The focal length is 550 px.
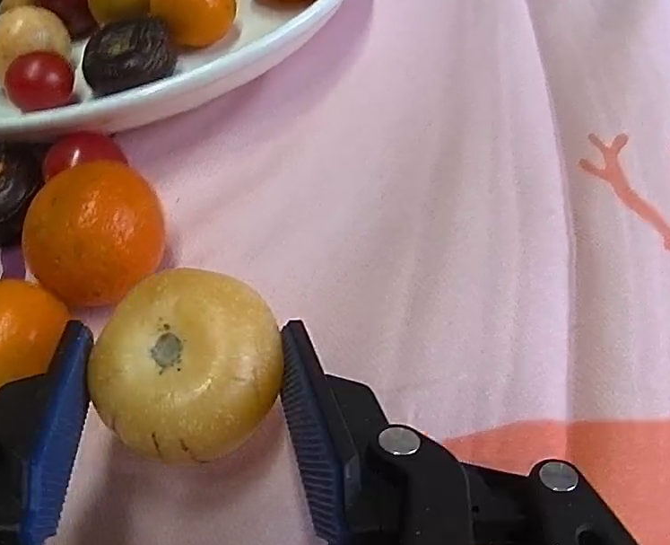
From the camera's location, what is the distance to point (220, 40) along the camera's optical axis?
0.228 m

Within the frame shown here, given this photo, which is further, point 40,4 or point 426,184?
point 40,4

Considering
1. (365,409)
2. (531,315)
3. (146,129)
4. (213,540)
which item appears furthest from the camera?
(146,129)

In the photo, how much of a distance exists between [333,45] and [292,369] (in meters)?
0.172

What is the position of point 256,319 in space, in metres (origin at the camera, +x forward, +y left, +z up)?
(0.112, 0.016, -0.010)

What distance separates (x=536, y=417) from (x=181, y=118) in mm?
169

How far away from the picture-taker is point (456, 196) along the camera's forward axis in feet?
0.580

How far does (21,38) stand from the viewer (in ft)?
0.641

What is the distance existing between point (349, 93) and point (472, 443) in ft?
0.465

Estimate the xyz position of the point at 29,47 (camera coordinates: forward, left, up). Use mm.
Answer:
(197, 129, 97)

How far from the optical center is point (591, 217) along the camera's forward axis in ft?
0.537

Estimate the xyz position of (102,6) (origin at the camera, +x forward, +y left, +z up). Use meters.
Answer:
(0.217, 0.103, 0.123)

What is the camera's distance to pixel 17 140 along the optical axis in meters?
0.182

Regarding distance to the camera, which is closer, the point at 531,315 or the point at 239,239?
the point at 531,315

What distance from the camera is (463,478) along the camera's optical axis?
0.077 meters

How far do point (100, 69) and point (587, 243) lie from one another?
0.618 ft

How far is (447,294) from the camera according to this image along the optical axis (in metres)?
0.157

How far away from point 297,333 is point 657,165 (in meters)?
0.146

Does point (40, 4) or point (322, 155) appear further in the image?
point (40, 4)

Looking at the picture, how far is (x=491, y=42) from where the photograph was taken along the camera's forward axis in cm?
22.3

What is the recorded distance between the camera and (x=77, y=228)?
0.458 ft

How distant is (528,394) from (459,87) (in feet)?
0.410

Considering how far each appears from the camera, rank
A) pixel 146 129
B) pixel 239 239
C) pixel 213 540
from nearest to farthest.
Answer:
pixel 213 540
pixel 239 239
pixel 146 129
